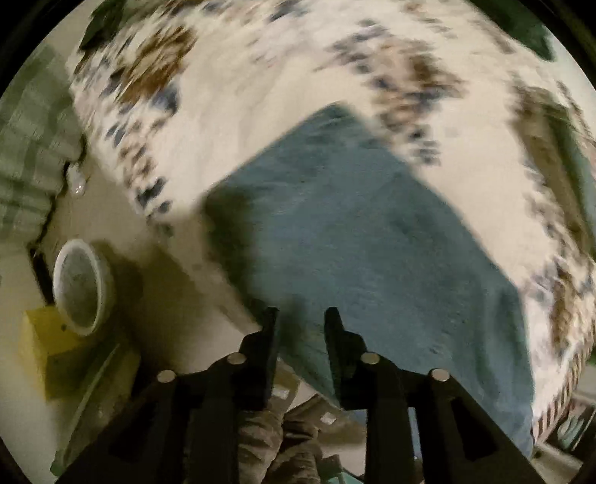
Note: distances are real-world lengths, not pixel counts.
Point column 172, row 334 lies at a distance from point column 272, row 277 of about 73.7 centimetres.
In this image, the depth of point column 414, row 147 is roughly 20.1 centimetres.
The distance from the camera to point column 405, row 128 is 20.3 centimetres.
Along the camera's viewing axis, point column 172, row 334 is 69.8 centimetres out.
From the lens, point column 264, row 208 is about 19.5 centimetres away.
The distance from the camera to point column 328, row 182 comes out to 19.2 centimetres.
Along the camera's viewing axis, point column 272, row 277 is 18.5 centimetres out.
